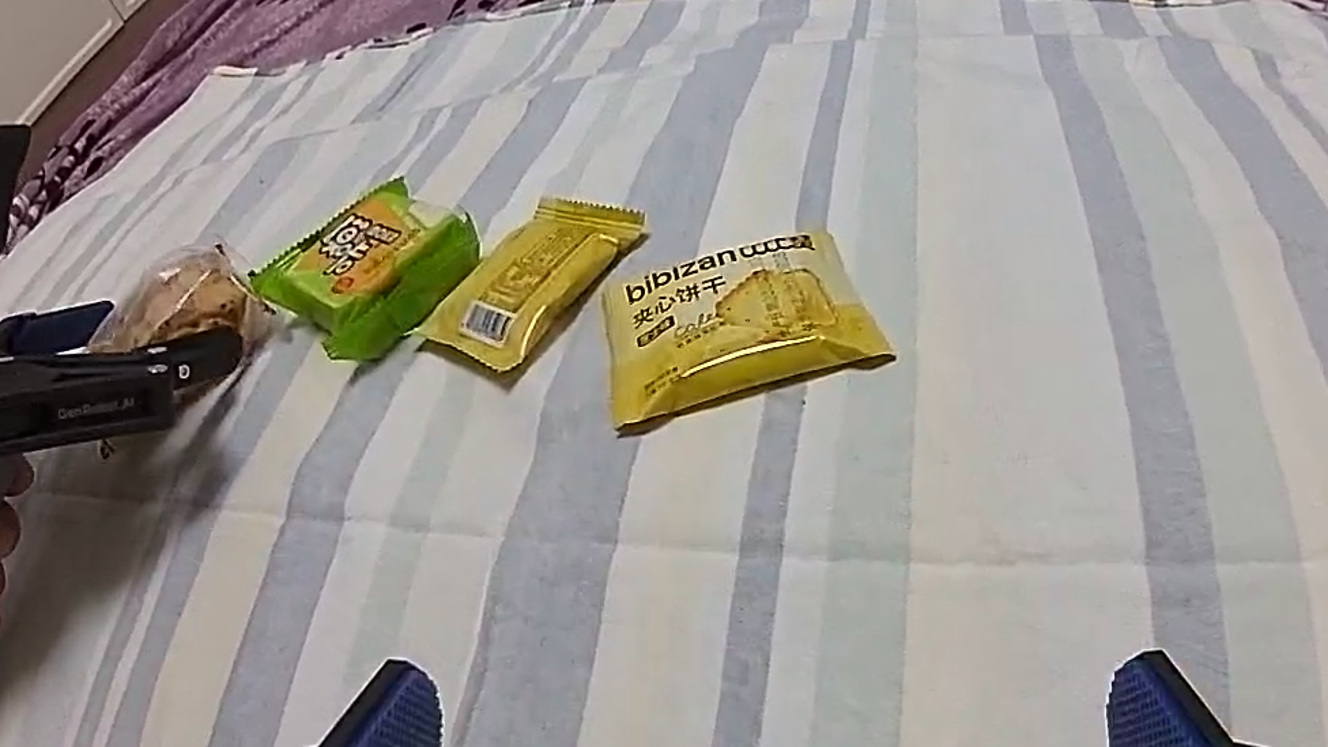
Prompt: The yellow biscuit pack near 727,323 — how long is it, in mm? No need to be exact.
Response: 75

